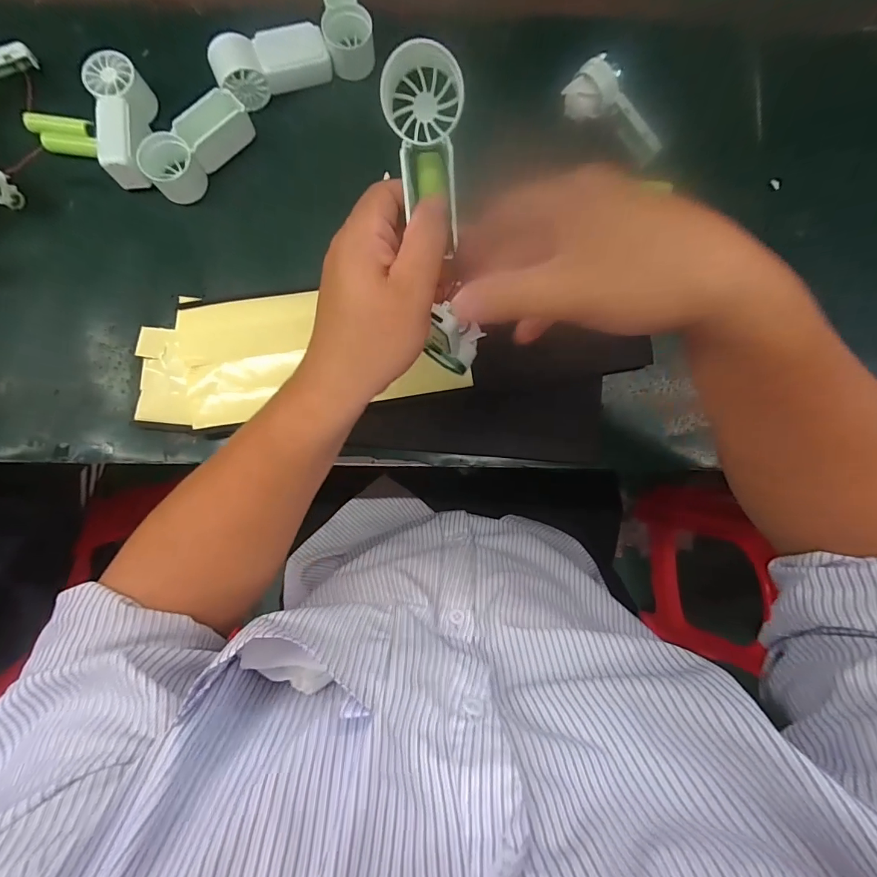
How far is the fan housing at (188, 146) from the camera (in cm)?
35.1
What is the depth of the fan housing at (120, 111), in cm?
34.9
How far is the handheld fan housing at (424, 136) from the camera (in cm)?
22.9
